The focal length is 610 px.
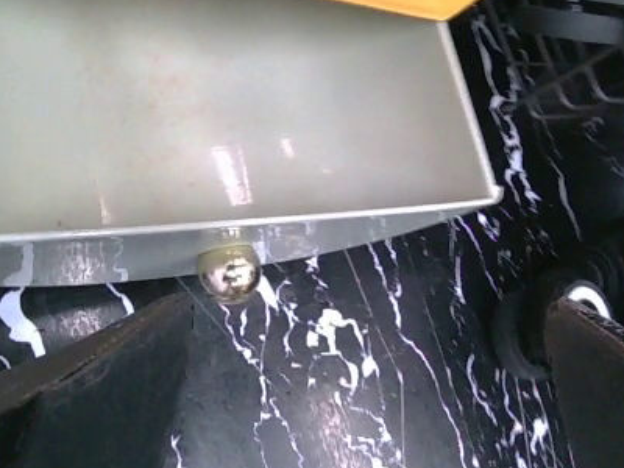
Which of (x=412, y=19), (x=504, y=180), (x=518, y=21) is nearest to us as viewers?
(x=412, y=19)

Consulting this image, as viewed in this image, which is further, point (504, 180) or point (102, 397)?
point (504, 180)

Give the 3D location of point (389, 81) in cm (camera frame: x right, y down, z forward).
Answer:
(3.6, -7.0, 27.6)

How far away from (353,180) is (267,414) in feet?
0.36

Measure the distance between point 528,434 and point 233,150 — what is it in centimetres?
23.2

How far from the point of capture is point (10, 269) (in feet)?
0.59

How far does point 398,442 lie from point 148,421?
0.663ft

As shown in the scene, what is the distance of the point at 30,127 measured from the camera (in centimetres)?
22.8

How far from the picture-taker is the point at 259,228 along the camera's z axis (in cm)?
19.8

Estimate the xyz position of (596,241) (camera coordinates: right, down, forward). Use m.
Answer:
(0.178, 0.004, 0.364)

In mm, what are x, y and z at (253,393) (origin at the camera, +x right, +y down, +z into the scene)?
(-25, 70, 271)

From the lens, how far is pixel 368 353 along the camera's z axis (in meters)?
0.31

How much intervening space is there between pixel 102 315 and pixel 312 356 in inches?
3.78

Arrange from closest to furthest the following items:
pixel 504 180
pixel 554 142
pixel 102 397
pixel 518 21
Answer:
pixel 102 397 < pixel 518 21 < pixel 504 180 < pixel 554 142

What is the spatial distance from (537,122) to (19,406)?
42.3 cm

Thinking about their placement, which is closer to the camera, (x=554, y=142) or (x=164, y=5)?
(x=164, y=5)

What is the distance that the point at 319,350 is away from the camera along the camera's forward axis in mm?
294

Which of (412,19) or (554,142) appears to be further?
(554,142)

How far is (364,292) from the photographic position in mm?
317

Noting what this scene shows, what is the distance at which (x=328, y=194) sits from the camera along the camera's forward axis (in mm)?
276

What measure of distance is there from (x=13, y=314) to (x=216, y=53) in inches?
5.49

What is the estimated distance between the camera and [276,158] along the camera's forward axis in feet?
0.92

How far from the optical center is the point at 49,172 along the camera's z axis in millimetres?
228
